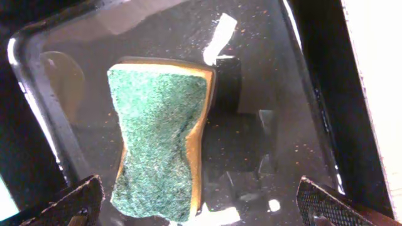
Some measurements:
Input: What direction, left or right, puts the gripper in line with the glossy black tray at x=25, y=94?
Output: left
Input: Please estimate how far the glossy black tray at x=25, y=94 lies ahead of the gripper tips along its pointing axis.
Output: approx. 55 millimeters
